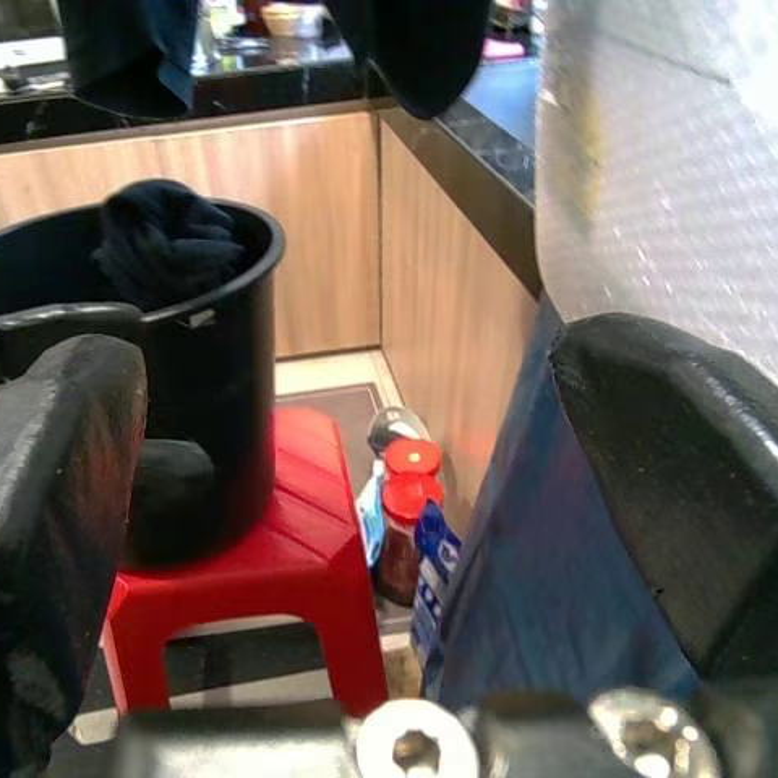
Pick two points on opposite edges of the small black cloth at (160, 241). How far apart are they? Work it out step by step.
Actual size: about 12.1 cm
Edge pixels: (97, 265), (229, 216)
Size in pixels = sqrt((229 - 97)^2 + (265 - 216)^2) = 141 px
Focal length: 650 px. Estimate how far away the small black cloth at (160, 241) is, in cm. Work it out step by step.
Distance = focal length * actual size / size in pixels = 650 * 12.1 / 141 = 55.8 cm
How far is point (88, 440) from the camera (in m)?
0.070
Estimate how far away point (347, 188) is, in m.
1.240
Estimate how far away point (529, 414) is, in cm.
44.4
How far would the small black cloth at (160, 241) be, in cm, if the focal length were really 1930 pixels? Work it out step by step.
Distance = focal length * actual size / size in pixels = 1930 * 12.1 / 141 = 165.6 cm
